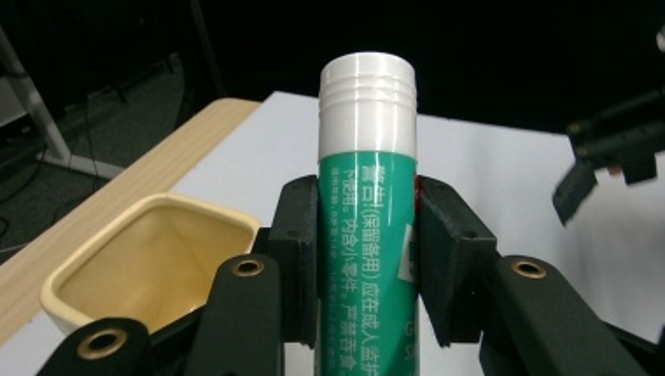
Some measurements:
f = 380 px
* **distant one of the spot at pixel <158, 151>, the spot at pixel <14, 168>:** the spot at pixel <14, 168>
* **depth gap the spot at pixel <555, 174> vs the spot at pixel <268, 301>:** 34 cm
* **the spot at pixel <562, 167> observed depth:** 42 cm
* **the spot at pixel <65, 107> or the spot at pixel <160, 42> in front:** the spot at pixel <65, 107>
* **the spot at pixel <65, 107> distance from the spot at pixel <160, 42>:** 74 cm
